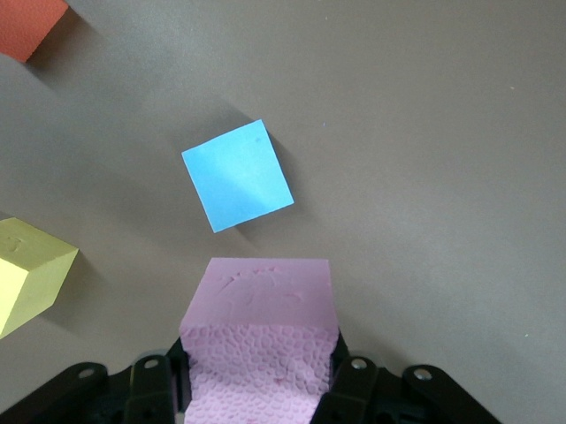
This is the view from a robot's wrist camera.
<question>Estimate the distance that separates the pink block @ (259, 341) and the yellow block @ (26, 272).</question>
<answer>8.2 inches</answer>
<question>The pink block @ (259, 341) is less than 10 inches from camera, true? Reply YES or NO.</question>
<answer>YES</answer>
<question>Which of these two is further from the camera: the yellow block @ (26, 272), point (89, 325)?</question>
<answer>point (89, 325)</answer>
